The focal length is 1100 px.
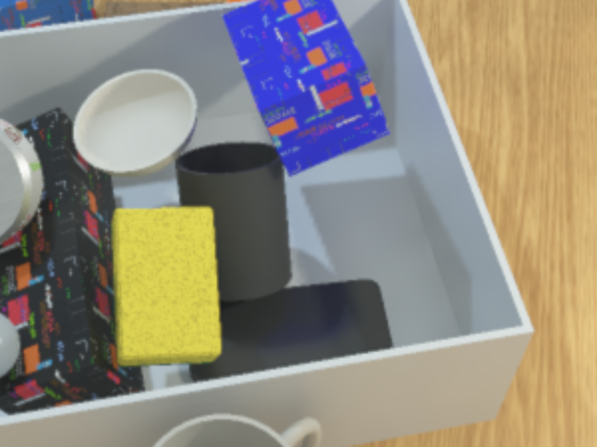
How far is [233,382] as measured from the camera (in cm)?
61.5

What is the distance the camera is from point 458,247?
748 millimetres

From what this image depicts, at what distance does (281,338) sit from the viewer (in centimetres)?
75.7

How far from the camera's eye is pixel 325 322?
0.766 meters

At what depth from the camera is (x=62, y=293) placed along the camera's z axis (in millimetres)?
678

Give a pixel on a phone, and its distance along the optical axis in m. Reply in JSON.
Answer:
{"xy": [297, 328], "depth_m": 0.762}

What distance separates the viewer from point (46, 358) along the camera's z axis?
25.88 inches

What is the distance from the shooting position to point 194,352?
25.83 inches

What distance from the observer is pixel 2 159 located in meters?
0.675
